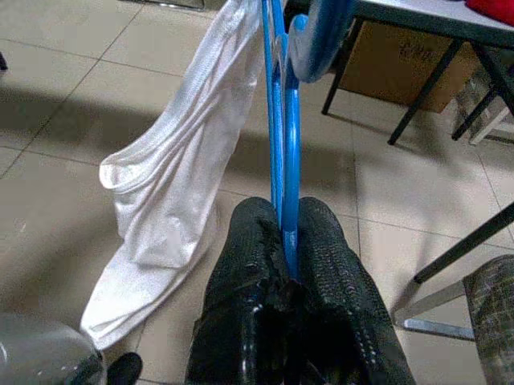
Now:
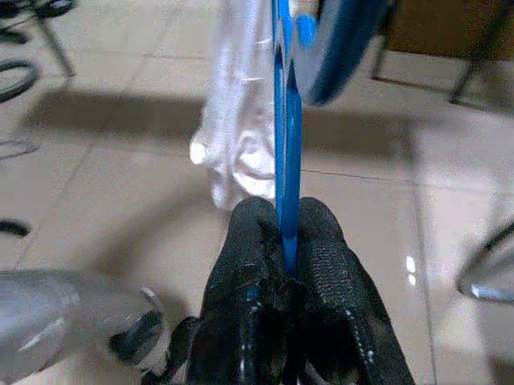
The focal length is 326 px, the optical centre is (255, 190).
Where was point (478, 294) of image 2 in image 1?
[407, 326]
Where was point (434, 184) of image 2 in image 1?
[374, 218]
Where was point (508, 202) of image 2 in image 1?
[435, 241]
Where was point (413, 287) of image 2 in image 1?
hidden
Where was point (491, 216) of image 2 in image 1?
[420, 253]
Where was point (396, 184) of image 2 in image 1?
[340, 217]
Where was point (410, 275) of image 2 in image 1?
hidden
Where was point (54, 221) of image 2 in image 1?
out of view
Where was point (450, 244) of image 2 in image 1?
[386, 277]
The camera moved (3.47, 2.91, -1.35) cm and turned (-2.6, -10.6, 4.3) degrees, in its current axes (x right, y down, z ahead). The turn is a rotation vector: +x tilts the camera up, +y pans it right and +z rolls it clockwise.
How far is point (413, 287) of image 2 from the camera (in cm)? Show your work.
Same point in image 1: hidden, so can't triangulate
Depth ≈ 81.7 cm
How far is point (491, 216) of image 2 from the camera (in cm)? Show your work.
Same point in image 1: (420, 253)
Lens distortion: small
Without the rotation = (420, 253) rotated by (2.6, 10.6, -4.3) degrees = (507, 228)
Disparity in x = 507 - 491 = 16 px
Pixels from centre = 507 - 255 = 252 px
Depth = (focal length · move right - pixels from centre · move ahead) / disparity = (326 · 3.47 - 252 · (-1.35)) / 16 = (1131.22 - (-340.2)) / 16 = 1471.42 / 16 = 92.0 cm
